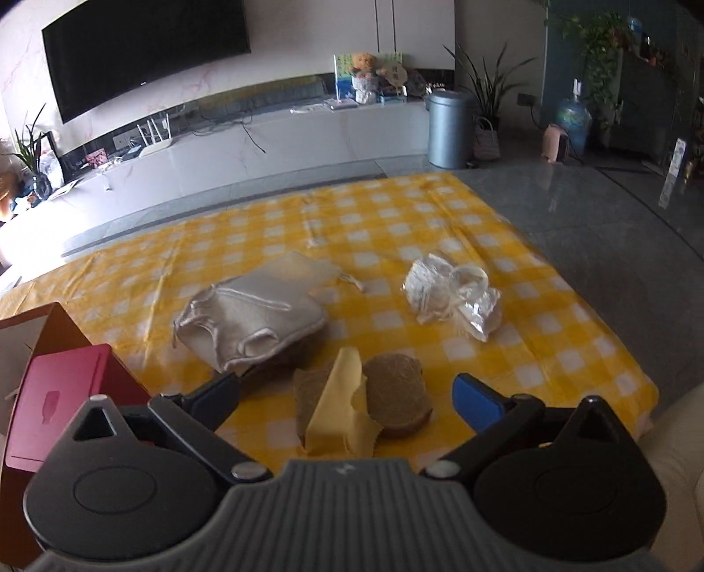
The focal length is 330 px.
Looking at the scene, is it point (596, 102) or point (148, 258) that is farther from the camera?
point (596, 102)

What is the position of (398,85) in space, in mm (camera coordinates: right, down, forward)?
(283, -1161, 1529)

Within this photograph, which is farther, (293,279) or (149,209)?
(149,209)

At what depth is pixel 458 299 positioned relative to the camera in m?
0.325

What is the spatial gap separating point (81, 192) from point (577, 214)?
2603 mm

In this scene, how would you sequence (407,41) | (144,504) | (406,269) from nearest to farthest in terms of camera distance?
(144,504) < (406,269) < (407,41)

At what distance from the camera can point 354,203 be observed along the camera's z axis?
21.59 inches

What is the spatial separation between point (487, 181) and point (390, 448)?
1.527 m

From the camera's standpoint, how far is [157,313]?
0.390 m

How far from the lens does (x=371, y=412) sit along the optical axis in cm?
25.7

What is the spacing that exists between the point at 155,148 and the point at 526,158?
212.8 centimetres

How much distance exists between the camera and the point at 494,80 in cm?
149.5

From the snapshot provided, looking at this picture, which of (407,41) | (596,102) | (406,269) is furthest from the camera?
(596,102)

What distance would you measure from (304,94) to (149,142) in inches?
36.63

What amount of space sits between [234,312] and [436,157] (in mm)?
1575

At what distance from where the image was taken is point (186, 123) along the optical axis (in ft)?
4.991

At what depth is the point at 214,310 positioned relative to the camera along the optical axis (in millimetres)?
312

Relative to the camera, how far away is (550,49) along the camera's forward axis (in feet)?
4.828

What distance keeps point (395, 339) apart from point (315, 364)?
0.086 metres

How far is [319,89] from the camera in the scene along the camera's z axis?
1606mm

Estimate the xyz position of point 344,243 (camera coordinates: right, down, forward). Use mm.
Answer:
(-4, -76, 465)

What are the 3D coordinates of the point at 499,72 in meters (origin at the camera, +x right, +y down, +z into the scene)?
(0.975, -1.437, 1.584)

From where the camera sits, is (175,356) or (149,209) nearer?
(175,356)
